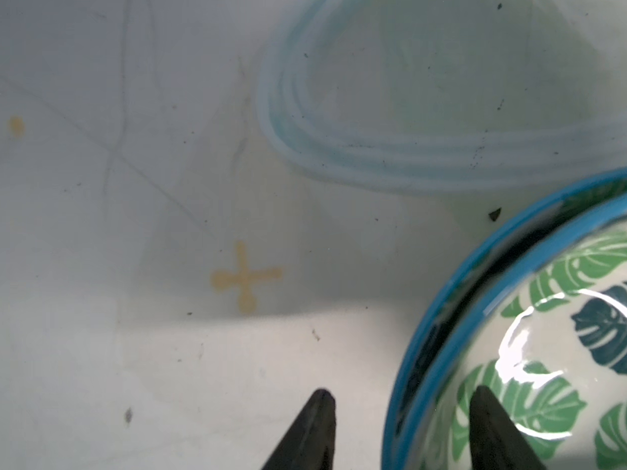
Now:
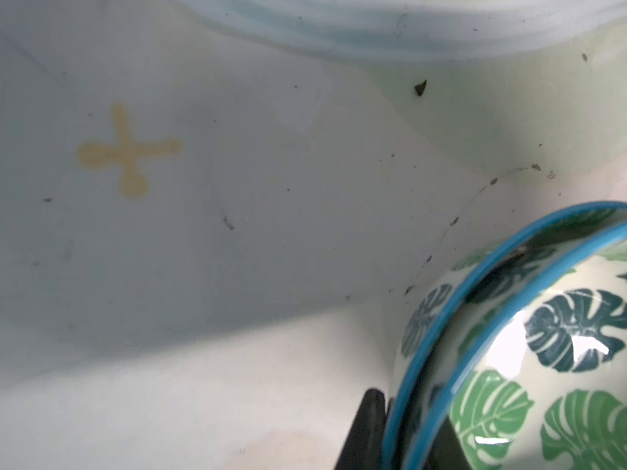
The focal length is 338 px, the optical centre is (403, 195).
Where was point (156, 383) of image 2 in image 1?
[256, 462]
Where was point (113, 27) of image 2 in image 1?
[240, 183]
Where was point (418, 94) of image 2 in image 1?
[492, 220]
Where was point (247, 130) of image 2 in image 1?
[335, 259]
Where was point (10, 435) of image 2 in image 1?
out of view
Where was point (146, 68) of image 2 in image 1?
[261, 213]
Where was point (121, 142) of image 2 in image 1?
[241, 271]
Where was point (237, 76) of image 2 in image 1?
[329, 214]
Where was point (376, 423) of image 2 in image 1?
on the gripper
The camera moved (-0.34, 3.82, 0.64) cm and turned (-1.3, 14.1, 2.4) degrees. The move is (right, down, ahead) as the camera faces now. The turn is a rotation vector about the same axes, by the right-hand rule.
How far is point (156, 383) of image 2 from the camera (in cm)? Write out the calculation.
Same point in image 1: (256, 462)
Lens distortion: small, but non-square pixels can throw off triangulation
Estimated depth ≈ 10.4 cm
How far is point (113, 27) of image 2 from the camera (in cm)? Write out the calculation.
Same point in image 1: (240, 183)
Lens distortion: small, but non-square pixels can throw off triangulation
Estimated depth ≈ 8.8 cm
